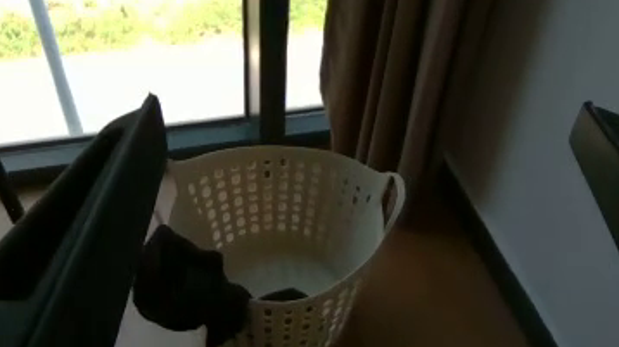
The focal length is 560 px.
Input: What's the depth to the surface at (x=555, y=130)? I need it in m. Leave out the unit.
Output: 1.015
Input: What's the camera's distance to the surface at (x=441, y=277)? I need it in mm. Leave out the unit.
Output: 1339
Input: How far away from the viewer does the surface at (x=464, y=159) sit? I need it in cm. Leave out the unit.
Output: 138.1
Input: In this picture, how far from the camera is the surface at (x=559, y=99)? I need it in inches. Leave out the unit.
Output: 39.0
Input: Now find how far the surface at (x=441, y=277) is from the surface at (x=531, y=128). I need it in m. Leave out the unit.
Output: 0.436
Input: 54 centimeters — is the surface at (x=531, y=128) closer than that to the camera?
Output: no
